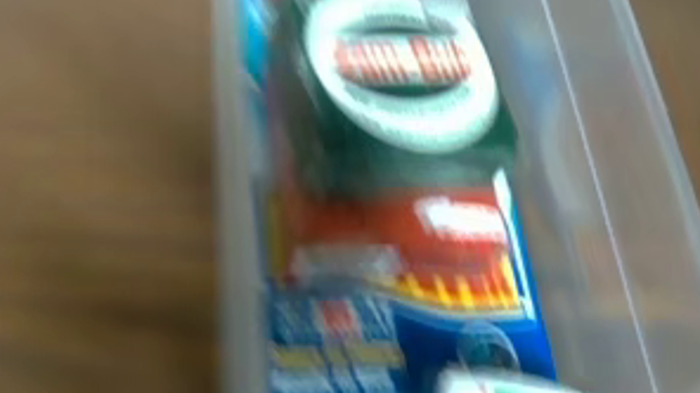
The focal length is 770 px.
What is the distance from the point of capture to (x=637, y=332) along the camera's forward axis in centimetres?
31.0

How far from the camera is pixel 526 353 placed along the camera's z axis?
253 mm

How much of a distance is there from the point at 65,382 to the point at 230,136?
0.362 feet

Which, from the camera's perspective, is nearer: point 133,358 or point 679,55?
point 133,358

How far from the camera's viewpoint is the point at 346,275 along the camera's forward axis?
0.790ft

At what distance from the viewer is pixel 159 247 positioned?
0.27 meters

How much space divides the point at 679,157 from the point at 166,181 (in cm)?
23.5

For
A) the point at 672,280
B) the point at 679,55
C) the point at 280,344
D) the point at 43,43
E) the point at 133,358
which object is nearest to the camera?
the point at 280,344

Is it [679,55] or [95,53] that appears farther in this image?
[679,55]

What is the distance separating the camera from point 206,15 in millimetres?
328

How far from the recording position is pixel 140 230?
10.81 inches

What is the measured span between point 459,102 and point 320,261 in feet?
0.20

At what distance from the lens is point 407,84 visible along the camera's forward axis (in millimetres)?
218

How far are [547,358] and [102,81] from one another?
0.19 meters

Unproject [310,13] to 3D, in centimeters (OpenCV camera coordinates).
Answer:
(-1.1, -5.2, 22.4)

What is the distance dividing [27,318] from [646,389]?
0.23 m

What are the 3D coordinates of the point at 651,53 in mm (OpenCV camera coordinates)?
(154, -72, 391)

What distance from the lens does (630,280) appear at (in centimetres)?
32.0

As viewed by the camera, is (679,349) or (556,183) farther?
(556,183)

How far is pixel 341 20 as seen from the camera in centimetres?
22.3

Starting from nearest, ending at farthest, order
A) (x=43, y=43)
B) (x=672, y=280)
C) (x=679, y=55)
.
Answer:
(x=43, y=43) → (x=672, y=280) → (x=679, y=55)

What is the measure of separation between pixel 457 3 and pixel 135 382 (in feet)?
0.52

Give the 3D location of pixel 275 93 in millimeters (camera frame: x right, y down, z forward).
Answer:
(-22, -30, 231)
